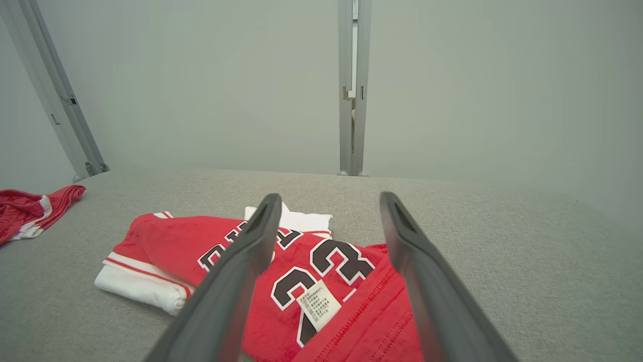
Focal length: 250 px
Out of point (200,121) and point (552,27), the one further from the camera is point (200,121).
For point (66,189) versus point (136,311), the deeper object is point (66,189).
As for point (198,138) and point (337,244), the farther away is point (198,138).
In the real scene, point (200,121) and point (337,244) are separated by 29.7 in, point to point.
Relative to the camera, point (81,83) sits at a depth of 32.8 in.
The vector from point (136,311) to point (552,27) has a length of 35.5 in.
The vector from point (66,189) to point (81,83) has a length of 26.0 in.
